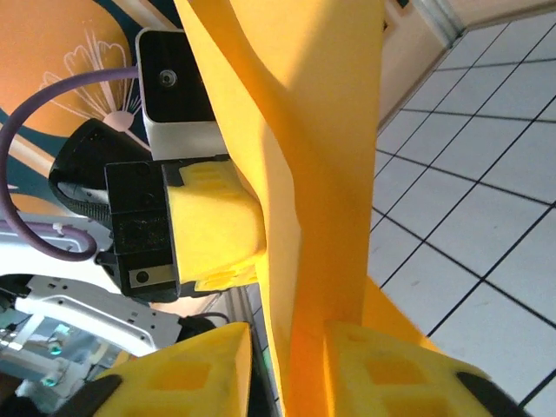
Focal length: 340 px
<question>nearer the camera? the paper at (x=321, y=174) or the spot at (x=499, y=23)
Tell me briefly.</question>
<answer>That would be the paper at (x=321, y=174).</answer>
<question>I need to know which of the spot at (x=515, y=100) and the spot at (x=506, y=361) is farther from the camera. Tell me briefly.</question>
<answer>That's the spot at (x=515, y=100).</answer>
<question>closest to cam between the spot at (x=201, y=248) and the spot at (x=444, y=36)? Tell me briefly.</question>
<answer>Pretty sure it's the spot at (x=201, y=248).</answer>
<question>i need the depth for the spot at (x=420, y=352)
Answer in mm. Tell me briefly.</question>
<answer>About 70 mm from the camera.</answer>
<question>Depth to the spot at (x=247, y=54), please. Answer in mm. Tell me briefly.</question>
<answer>It's 79 mm away.</answer>
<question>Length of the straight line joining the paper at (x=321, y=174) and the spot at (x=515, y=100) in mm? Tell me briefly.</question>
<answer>Best guess: 519 mm.</answer>
